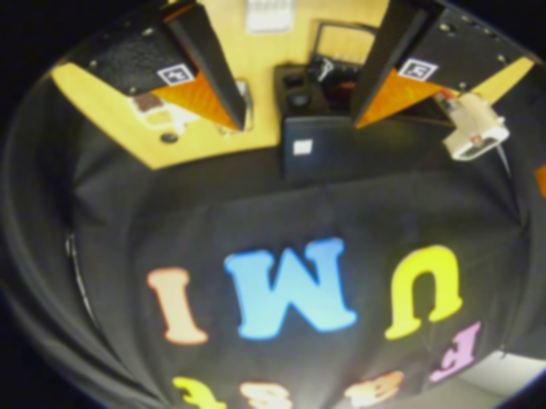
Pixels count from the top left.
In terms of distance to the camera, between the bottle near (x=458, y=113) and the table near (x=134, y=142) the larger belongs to the table.
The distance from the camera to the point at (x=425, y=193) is 0.530 m.
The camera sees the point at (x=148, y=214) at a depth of 0.607 m.
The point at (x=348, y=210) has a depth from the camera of 0.551 m.
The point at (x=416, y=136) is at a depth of 0.298 m.
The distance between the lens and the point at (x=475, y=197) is 0.496 m.
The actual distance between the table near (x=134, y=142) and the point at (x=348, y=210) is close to 0.652 m.
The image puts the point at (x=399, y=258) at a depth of 0.499 m.
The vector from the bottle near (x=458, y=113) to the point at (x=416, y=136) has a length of 0.195 m.
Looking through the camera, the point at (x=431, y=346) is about 0.399 m away.
